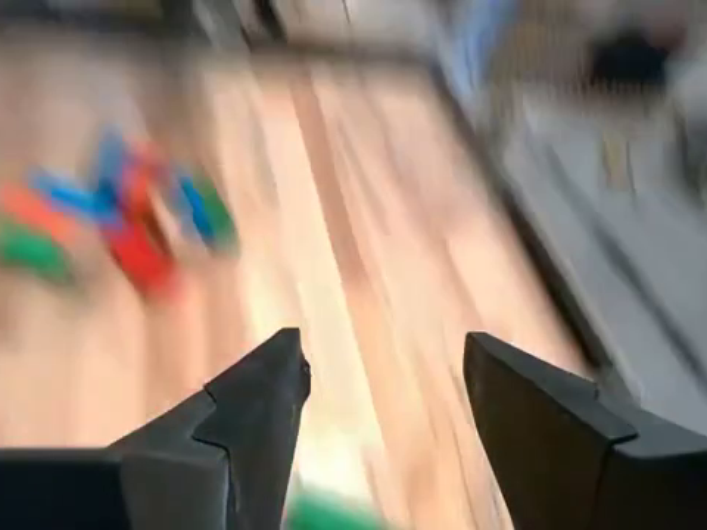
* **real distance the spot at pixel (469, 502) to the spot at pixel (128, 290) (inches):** 12.6
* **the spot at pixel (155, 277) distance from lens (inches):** 15.9
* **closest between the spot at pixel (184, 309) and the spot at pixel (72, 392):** spot at pixel (72, 392)
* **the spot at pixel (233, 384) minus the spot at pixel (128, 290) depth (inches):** -12.5
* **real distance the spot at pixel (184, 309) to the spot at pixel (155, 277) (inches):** 1.6
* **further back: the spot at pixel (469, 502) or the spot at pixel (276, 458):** spot at pixel (469, 502)
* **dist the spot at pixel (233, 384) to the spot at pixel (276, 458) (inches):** 0.7
